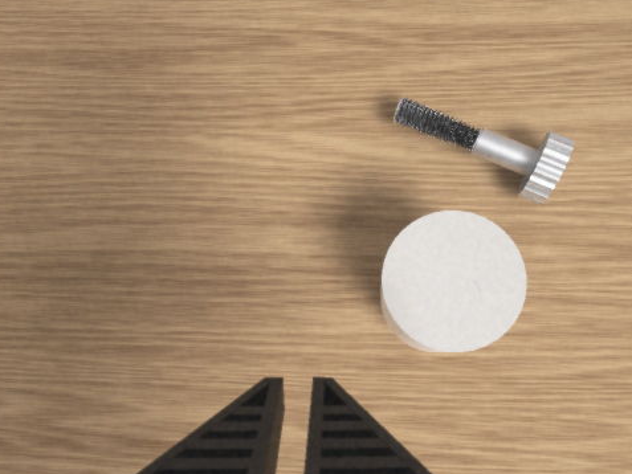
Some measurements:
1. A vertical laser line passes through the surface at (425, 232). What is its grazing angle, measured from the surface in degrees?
90
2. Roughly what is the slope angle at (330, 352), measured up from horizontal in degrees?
0
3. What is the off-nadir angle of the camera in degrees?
14
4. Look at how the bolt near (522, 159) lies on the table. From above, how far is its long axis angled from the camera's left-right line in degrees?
26
